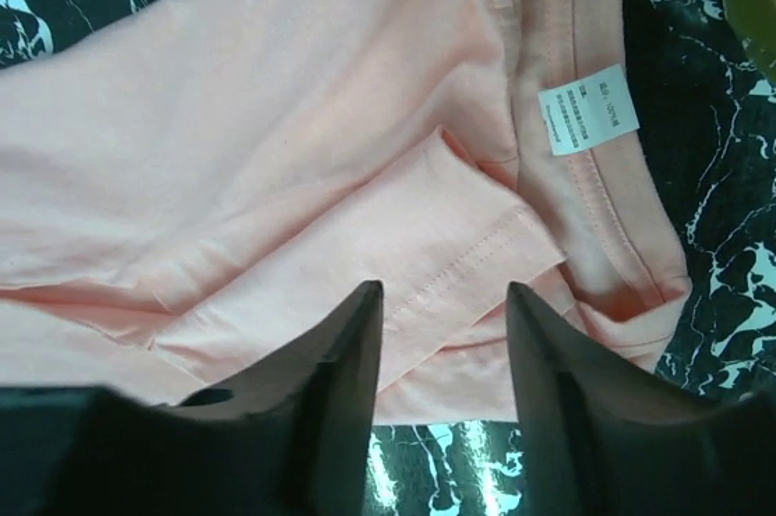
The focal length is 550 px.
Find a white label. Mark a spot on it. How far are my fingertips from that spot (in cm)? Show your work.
Where the fingertips would meet: at (442, 294), depth ≈ 14.9 cm
White label: at (588, 112), depth ≈ 19.9 cm
Forward = object depth - fingertip depth = 19.9 - 14.9 = 5.0 cm
Right of the fingertips ≈ 5.2 cm
Down from the fingertips ≈ -6.0 cm
Straight-line distance = √(forward² + right² + down²) = √(5.0² + 5.2² + (-6.0)²) = 9.4 cm
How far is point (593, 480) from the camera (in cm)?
6.0
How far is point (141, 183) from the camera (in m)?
0.268
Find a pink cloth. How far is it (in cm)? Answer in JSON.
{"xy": [309, 126], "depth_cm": 23.1}
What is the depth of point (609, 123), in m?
0.199
